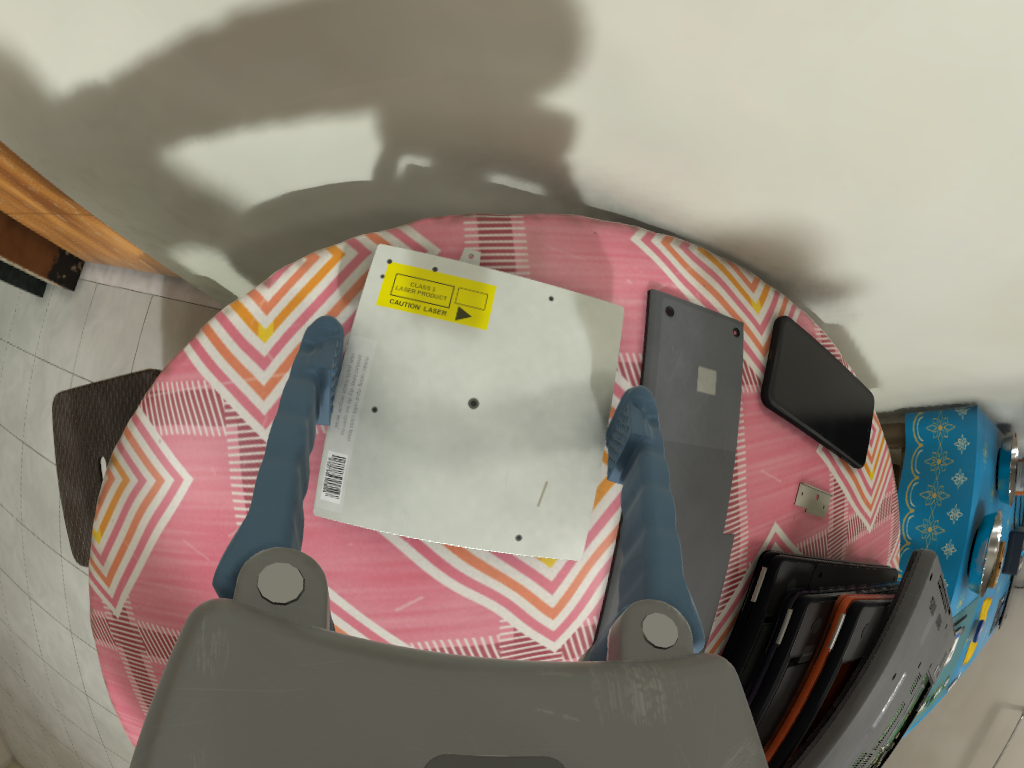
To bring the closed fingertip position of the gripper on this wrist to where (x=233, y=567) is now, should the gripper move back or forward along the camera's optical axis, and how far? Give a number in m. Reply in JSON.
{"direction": "back", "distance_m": 0.118}

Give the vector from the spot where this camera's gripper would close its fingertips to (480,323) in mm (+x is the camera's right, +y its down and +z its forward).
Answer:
(-1, -26, 2)

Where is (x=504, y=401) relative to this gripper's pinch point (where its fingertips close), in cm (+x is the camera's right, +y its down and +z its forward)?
(1.0, 0.9, 0.1)

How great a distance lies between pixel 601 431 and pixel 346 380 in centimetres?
11.9

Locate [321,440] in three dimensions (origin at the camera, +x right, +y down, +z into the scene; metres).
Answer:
(-0.100, 0.030, 0.192)

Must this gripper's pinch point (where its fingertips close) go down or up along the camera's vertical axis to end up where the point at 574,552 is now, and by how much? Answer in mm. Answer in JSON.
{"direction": "down", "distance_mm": 81}

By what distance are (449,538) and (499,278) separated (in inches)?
4.75

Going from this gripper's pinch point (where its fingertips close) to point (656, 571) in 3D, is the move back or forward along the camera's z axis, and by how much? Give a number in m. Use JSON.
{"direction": "back", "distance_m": 0.087}

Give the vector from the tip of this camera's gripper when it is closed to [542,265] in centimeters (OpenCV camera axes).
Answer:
(3.1, -6.8, 5.0)

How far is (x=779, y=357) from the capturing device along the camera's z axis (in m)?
0.245

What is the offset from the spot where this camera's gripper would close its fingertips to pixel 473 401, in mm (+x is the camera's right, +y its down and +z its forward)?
(-4, 9, -2)

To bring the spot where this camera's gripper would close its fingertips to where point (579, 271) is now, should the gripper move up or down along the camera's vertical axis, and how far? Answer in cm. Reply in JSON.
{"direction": "up", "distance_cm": 6.6}

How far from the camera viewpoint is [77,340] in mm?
704

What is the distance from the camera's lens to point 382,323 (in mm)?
170

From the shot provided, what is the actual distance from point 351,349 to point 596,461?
123 mm

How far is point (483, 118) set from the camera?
0.185 metres

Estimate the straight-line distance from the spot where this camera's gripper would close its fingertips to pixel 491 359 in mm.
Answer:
11

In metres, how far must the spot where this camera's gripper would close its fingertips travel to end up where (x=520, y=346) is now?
0.024

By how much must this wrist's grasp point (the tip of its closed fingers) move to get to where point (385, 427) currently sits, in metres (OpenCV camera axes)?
(-0.041, 0.020, -0.011)

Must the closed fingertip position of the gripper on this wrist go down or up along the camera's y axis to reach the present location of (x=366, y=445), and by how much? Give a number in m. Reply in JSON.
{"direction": "down", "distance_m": 0.028}
